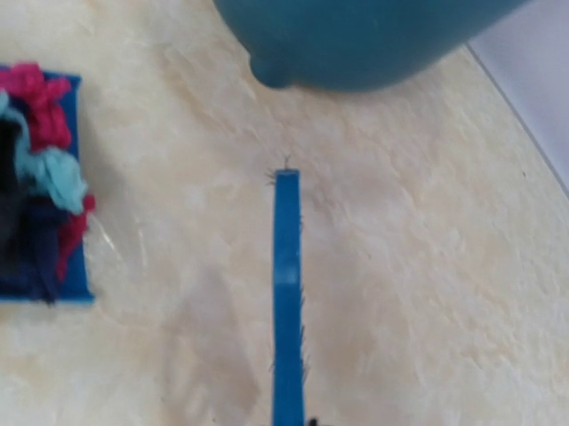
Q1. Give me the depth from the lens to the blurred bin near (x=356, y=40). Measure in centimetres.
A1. About 25.3 cm

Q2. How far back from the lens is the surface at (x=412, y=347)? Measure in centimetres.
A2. About 31.2 cm

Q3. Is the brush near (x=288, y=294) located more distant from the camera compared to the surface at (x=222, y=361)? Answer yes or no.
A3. No

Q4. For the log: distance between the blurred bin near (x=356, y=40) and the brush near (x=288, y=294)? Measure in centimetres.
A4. About 18.5 cm

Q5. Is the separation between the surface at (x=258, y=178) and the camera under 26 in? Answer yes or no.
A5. Yes

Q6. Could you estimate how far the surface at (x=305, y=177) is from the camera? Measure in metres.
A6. About 0.313 m

